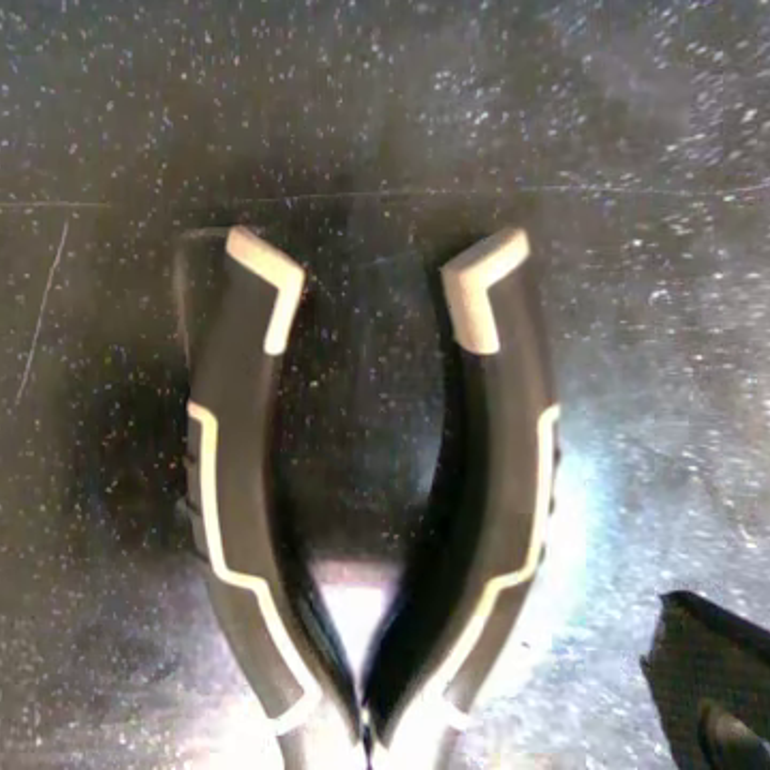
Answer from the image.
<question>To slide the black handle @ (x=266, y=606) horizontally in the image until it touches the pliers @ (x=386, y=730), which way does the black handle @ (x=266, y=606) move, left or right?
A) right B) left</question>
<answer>A)</answer>
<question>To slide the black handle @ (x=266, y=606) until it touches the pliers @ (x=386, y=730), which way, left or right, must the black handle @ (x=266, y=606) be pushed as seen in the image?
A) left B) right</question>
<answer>B)</answer>
